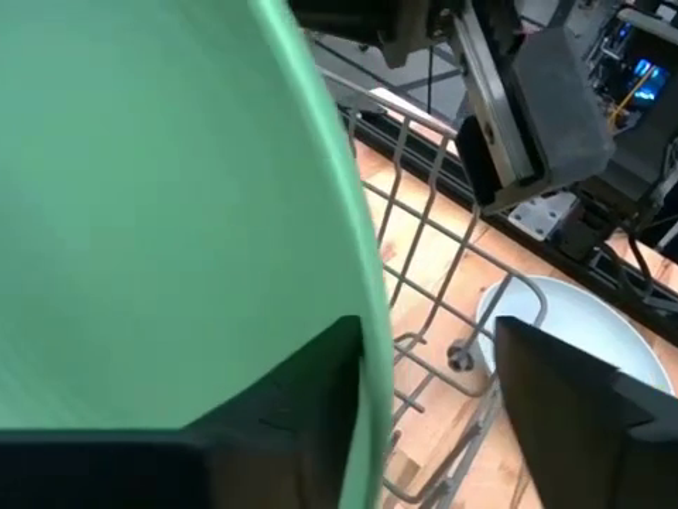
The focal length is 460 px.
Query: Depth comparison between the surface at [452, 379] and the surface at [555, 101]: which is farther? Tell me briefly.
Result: The surface at [452, 379] is further away.
